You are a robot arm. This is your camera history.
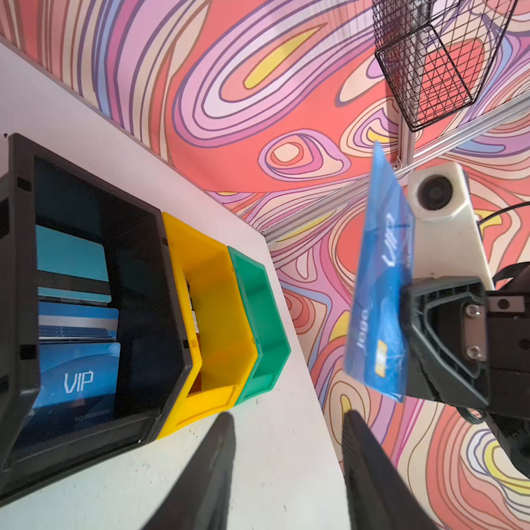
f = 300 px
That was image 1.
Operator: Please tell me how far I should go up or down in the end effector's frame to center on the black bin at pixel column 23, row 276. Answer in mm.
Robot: up by 16 mm
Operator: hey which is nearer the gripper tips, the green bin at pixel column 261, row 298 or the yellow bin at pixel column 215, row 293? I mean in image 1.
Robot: the yellow bin
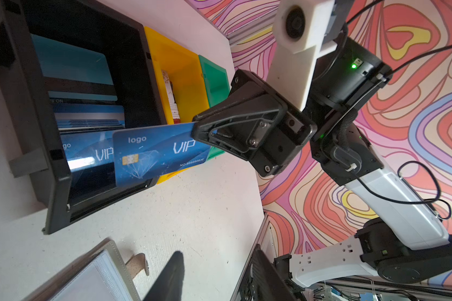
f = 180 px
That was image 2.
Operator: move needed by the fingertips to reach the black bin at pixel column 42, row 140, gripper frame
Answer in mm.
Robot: left by 113 mm, then up by 45 mm, then forward by 50 mm
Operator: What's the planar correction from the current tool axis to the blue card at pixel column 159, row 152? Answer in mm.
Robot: left by 43 mm, then up by 30 mm
